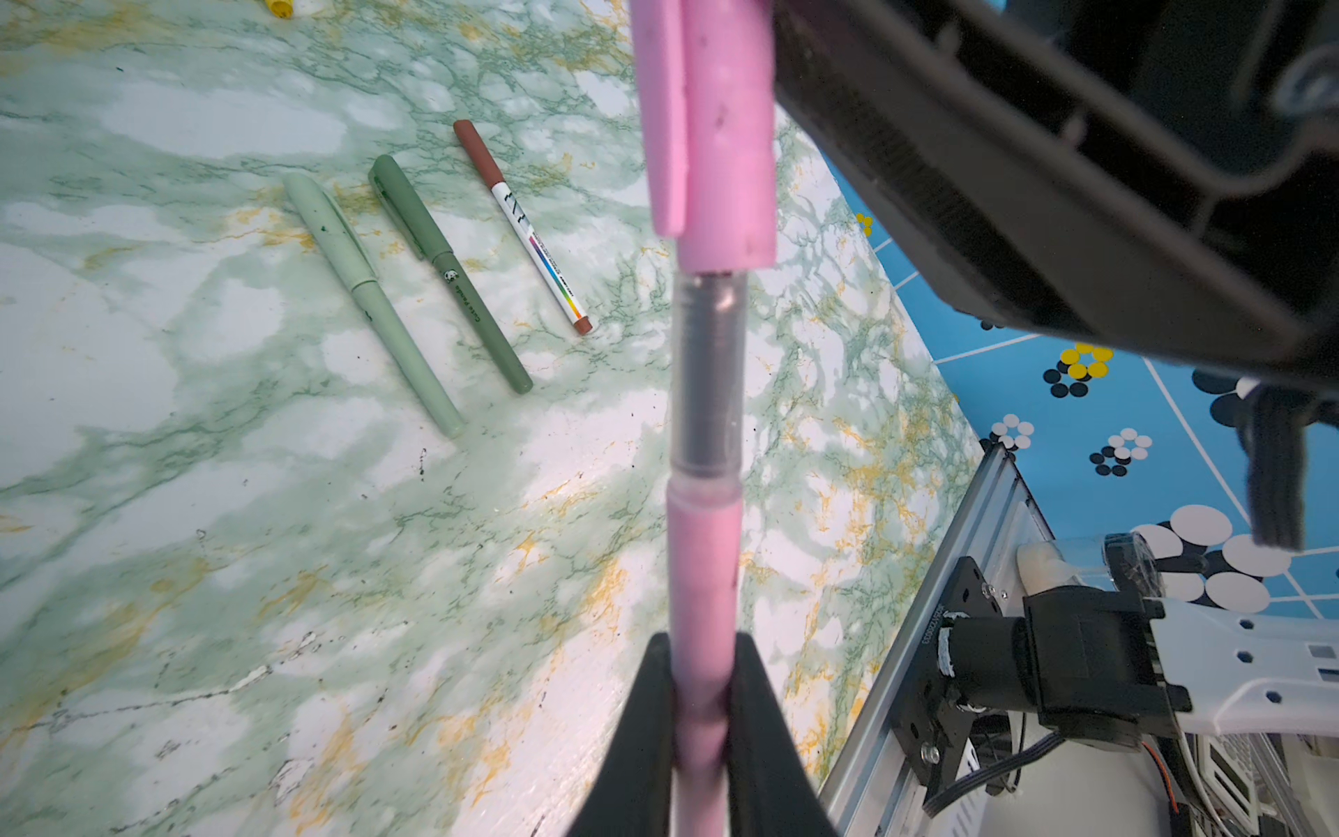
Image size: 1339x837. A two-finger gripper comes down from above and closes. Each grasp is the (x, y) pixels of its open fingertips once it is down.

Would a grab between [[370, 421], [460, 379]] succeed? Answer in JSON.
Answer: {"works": false, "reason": "off_balance"}

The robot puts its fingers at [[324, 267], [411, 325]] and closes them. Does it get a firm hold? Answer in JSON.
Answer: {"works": false, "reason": "finger_hits_object"}

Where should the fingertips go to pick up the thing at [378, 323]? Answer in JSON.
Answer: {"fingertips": [[338, 326], [411, 302]]}

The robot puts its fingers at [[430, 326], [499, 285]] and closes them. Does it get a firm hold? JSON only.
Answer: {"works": true}

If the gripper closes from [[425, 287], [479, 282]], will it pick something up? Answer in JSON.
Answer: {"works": true}

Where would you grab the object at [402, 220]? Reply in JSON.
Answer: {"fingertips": [[424, 294], [481, 274]]}

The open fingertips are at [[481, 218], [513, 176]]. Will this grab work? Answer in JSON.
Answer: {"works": false, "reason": "slips"}

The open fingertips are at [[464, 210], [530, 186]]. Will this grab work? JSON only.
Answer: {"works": true}

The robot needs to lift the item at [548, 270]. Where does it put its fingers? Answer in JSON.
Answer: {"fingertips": [[499, 241], [541, 229]]}

